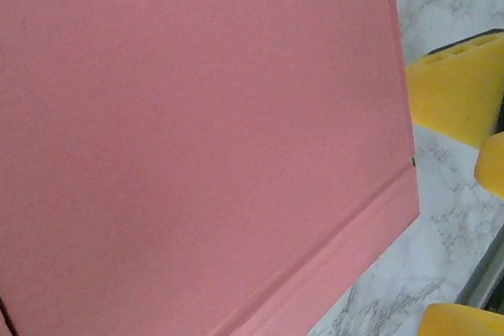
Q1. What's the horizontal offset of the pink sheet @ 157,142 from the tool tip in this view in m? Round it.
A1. Left: 0.01 meters.

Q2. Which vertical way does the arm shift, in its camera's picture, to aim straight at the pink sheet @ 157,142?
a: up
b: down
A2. a

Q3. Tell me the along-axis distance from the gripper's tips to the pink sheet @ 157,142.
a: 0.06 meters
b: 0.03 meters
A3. b

